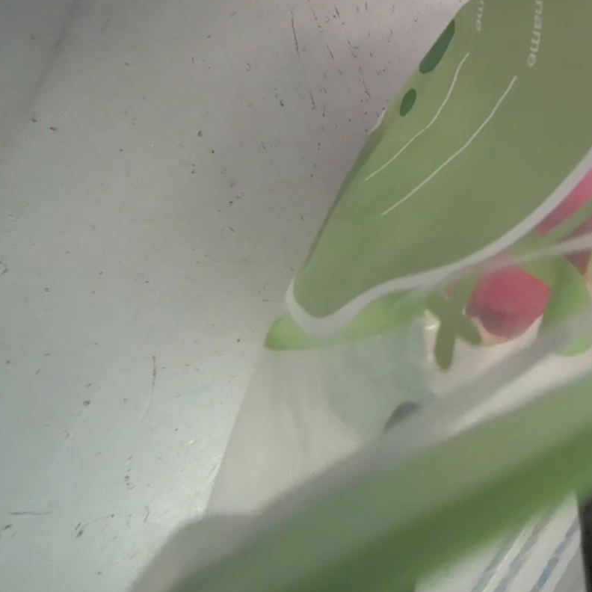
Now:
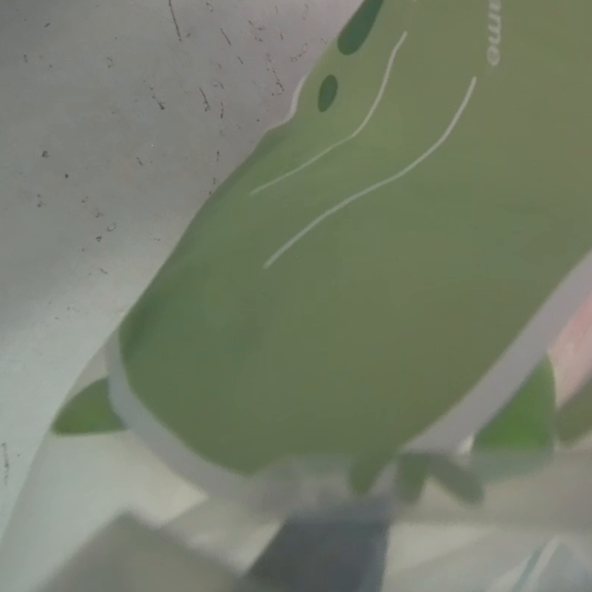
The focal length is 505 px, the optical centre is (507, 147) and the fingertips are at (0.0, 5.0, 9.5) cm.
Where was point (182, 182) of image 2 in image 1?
[292, 163]
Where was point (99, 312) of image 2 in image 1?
[226, 261]
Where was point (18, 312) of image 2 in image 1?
[171, 254]
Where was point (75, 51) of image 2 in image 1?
[225, 57]
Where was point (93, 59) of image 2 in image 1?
[237, 64]
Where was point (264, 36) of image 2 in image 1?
[359, 53]
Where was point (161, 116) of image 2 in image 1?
[280, 111]
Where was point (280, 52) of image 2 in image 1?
[369, 67]
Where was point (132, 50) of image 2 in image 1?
[264, 59]
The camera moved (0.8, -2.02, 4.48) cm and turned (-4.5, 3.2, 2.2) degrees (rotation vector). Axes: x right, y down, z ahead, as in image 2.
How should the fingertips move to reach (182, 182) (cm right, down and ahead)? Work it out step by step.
Match in image 1: (292, 163)
Lens distortion: small
Without the rotation = (292, 163) rotated by (4.5, -3.2, -2.2) degrees = (258, 132)
Parallax in x = 258 - 182 = 76 px
Pixels from centre = 258 - 507 = -249 px
Depth = (focal length * move right - pixels from centre * move ahead) / parallax = (505 * 0.8 - (-249) * 4.48) / 76 = (404 - (-1115.52)) / 76 = 1519.52 / 76 = 20.0 cm
Right of the camera = (x - centre x) * depth / focal length = (182 - 507) * 20.0 / 505 = -12.9 cm
Down from the camera = (y - centre y) * depth / focal length = (182 - 147) * 20.0 / 505 = 1.4 cm
From the fingertips = (right, down, depth) - fingertips = (-12.9, 1.4, 20.0) - (0.0, 5.0, 9.5) = (-12.9, -3.6, 10.5) cm
If I closed now, would that point be between the fingertips? no
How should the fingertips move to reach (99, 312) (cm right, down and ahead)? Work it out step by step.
Match in image 1: (226, 261)
Lens distortion: small
Without the rotation = (226, 261) rotated by (4.5, -3.2, -2.2) degrees = (197, 234)
Parallax in x = 197 - 99 = 98 px
Pixels from centre = 197 - 507 = -310 px
Depth = (focal length * move right - pixels from centre * move ahead) / parallax = (505 * 0.8 - (-310) * 4.48) / 98 = (404 - (-1388.8)) / 98 = 1792.8 / 98 = 18.3 cm
Right of the camera: about -14.8 cm
Down from the camera: about 5.6 cm
From the fingertips = (right, down, depth) - fingertips = (-14.8, 5.6, 18.3) - (0.0, 5.0, 9.5) = (-14.8, 0.6, 8.8) cm
If I closed now, would that point be between the fingertips? no
